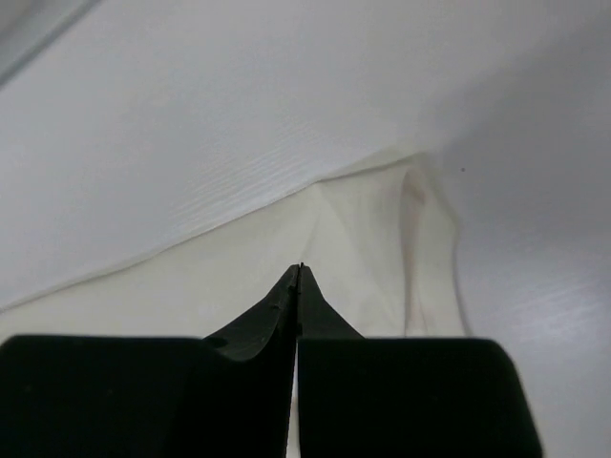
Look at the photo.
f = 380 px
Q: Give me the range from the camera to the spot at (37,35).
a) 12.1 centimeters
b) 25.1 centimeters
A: b
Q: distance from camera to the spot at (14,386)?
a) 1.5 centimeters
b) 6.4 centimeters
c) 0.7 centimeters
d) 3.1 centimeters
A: d
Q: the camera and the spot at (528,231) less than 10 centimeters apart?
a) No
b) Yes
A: a
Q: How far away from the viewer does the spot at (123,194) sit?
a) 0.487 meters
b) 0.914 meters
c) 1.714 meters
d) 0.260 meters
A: d
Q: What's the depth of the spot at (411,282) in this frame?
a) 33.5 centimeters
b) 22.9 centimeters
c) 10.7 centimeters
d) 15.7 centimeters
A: b
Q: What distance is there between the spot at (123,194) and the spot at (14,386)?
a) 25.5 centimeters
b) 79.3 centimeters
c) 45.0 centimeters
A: a
